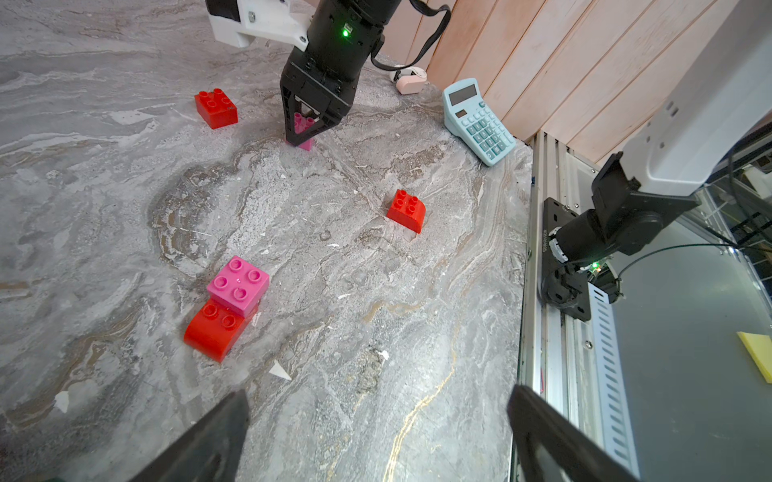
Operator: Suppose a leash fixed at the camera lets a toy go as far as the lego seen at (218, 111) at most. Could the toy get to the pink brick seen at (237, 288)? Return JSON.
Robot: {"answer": "yes"}
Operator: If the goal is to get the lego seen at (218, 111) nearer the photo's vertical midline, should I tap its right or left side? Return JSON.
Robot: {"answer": "left"}
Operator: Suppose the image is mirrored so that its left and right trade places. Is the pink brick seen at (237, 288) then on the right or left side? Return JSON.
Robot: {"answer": "right"}
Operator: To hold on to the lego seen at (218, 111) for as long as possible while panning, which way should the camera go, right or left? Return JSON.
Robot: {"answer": "left"}
